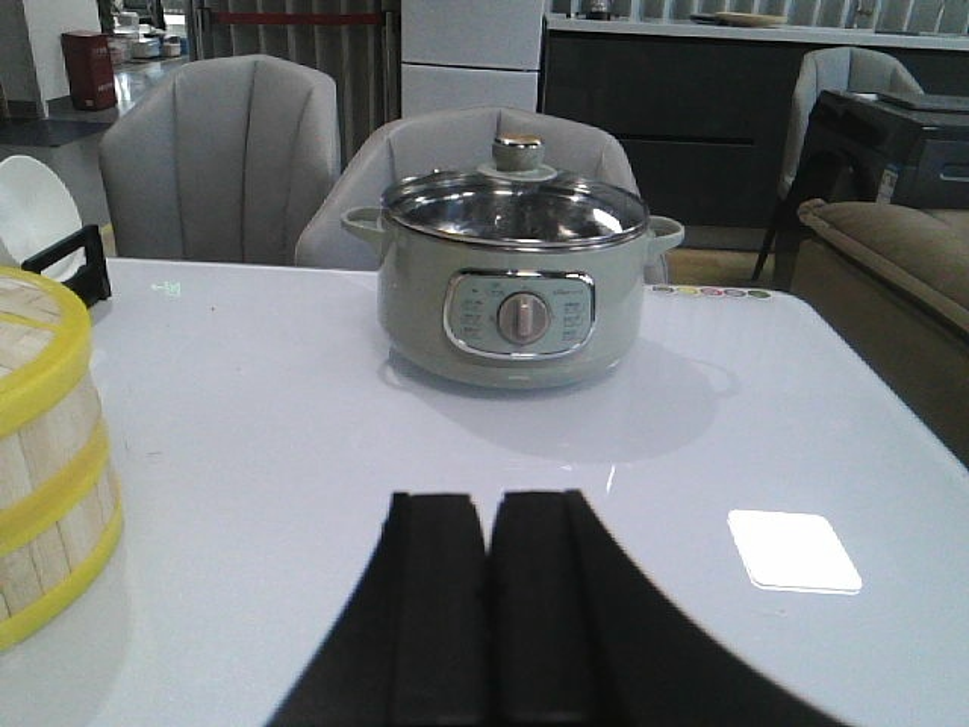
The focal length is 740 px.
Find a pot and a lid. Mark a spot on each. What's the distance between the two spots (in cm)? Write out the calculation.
Pot: pixel (512, 264), depth: about 56.4 cm
Lid: pixel (583, 212), depth: about 65.5 cm
Difference in the image plane: about 8.6 cm
Depth difference = 65.5 - 56.4 = 9.1 cm
Total distance = sqrt(difference in the image plane^2 + depth difference^2) = sqrt(8.6^2 + 9.1^2) = 12.5 cm
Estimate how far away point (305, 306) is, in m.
0.79
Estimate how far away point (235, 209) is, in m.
1.53
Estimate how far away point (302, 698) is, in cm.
7.4
